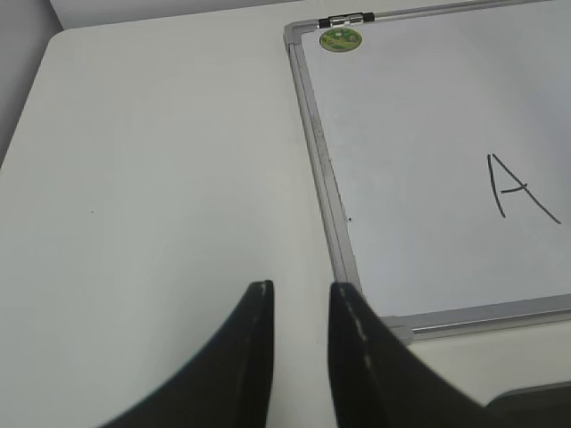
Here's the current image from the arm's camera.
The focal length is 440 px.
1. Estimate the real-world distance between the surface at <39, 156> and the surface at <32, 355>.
Roughly 0.235 metres in a straight line.
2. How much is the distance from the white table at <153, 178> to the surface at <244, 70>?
Best guess: 0.197 metres.
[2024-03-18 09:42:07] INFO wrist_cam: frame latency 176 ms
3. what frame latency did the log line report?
it reported a frame latency of 176 ms.
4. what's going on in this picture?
a gripper's dark fingers are over a white table where a grey-framed whiteboard lies, with black strokes like a letter a on it and a green oval near its top corner.
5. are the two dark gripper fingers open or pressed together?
they're open, with a gap between them.
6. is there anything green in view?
yes, there's a green oval thing near the top.
